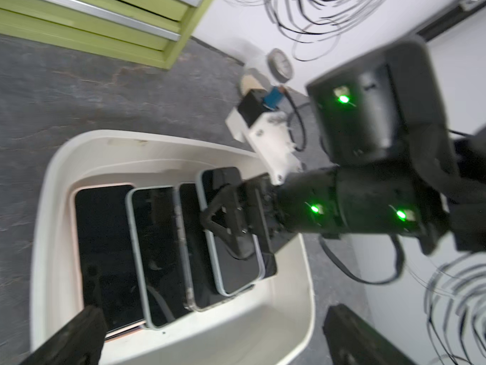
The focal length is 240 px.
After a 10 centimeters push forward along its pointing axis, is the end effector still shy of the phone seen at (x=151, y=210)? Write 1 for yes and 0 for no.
1
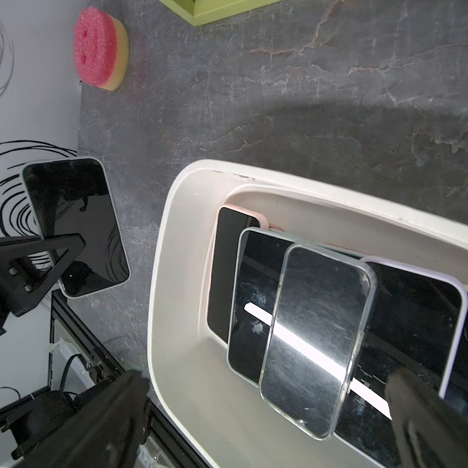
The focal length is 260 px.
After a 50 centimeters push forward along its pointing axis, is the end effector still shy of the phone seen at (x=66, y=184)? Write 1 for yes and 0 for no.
0
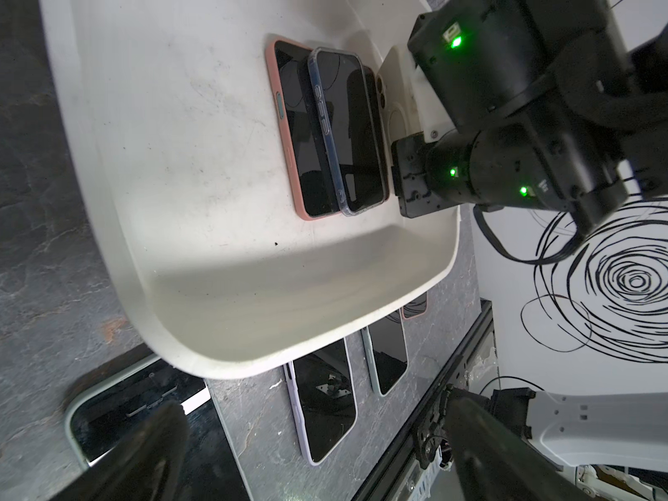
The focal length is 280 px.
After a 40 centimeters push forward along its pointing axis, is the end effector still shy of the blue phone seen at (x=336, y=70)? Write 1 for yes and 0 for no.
0
